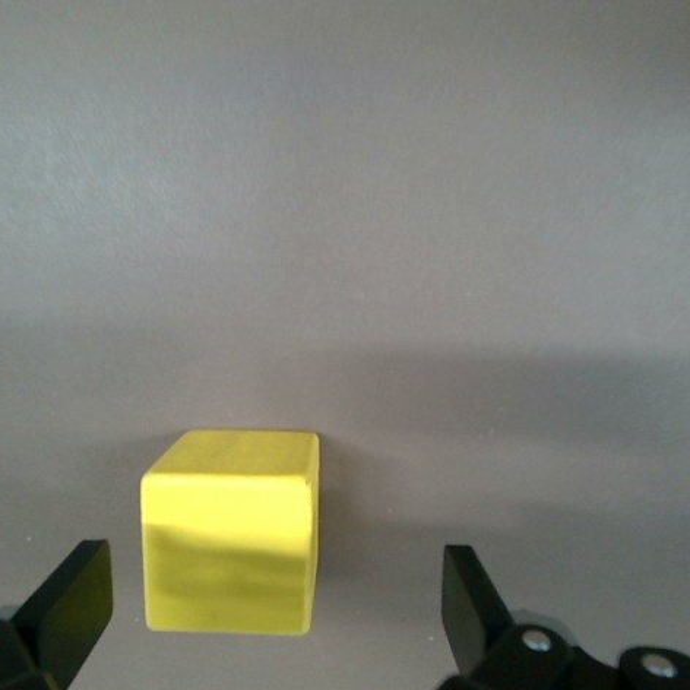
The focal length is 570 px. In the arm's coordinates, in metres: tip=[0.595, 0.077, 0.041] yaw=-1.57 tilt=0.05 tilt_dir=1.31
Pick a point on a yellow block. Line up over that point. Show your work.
Yellow block: pixel (231, 531)
Going straight down, the gripper lands at: (282, 559)
Error right in the picture ~ -0.014 m
Error up in the picture ~ 0.008 m
Picture right, in the arm's axes = (cos(yaw), sin(yaw)) = (cos(-1.57), sin(-1.57)) = (0.001, -1.000)
Picture up, in the arm's axes = (-sin(yaw), cos(yaw)) = (1.000, 0.001)
Move = error right * picture right + error up * picture up = -0.014 * (0.001, -1.000) + 0.008 * (1.000, 0.001) = (0.008, 0.014) m
New position = tip + move = (0.595, 0.077) + (0.008, 0.014) = (0.603, 0.091) m
Distance to move = sqrt(0.008**2 + 0.014**2) = 0.016 m
Lined up already (within 0.02 m)? 0.016 < 0.02, so yes
